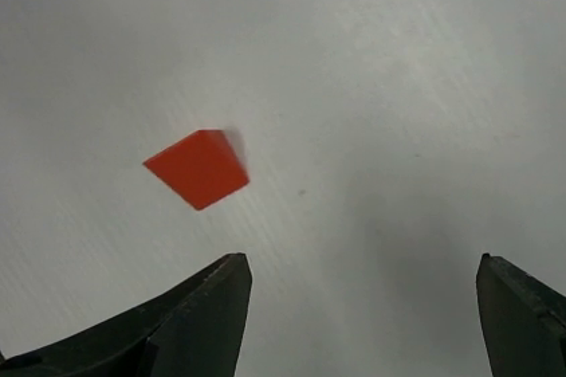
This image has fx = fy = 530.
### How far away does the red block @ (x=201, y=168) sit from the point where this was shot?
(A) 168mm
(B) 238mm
B

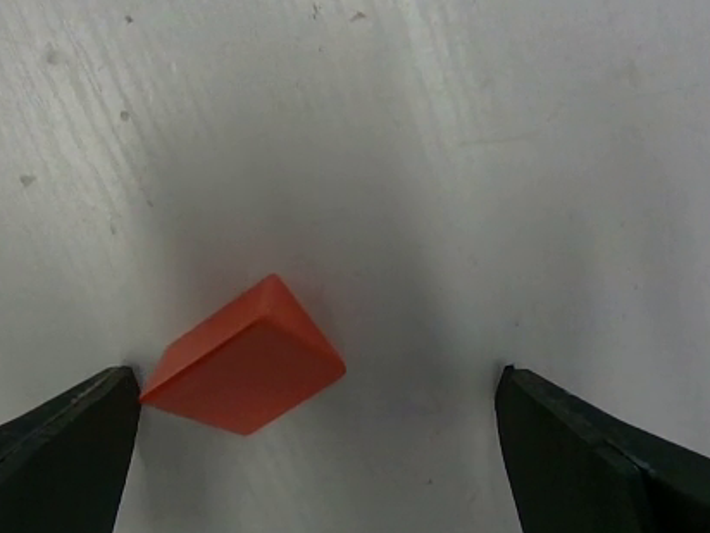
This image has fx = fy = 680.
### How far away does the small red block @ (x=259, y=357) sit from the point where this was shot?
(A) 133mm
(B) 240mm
A

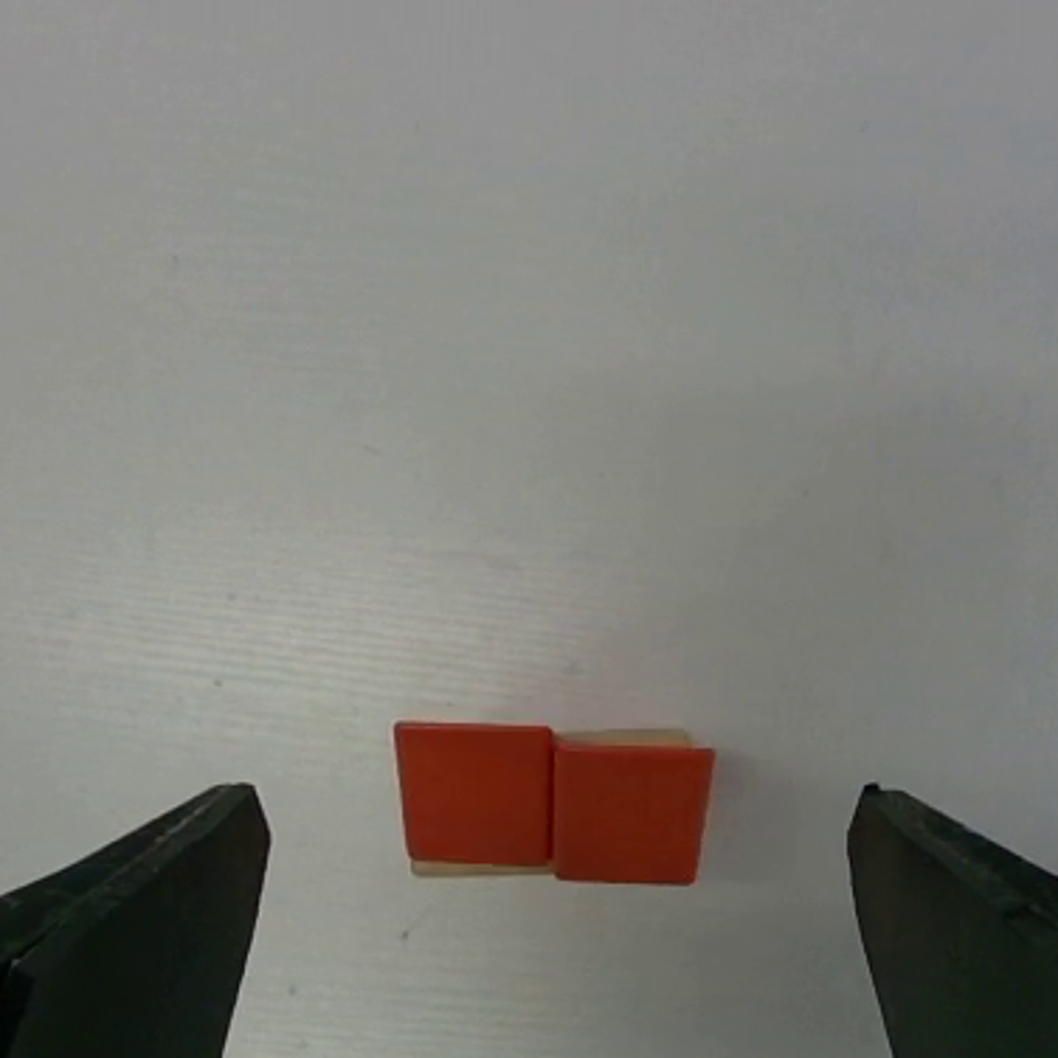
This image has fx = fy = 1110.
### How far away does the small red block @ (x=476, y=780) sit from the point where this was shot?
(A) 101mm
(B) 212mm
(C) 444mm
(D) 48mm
B

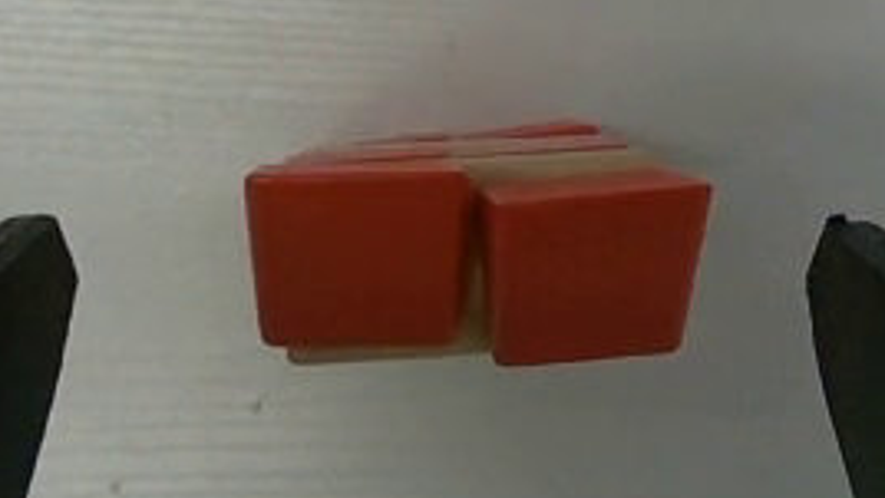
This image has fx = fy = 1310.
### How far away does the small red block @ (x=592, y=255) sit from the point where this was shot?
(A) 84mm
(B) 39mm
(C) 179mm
C

